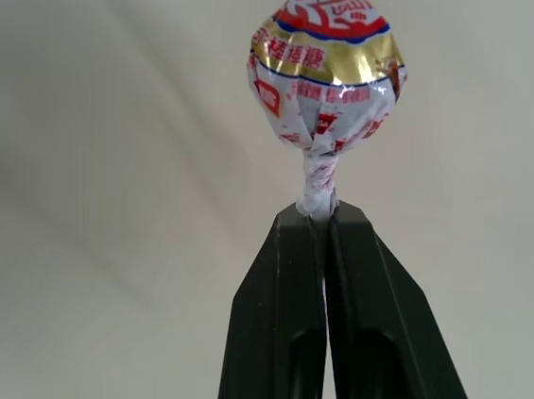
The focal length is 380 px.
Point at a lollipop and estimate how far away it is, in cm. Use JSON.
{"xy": [326, 74], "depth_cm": 7.1}
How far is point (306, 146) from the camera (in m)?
0.079
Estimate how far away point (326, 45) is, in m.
0.073
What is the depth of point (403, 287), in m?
0.067
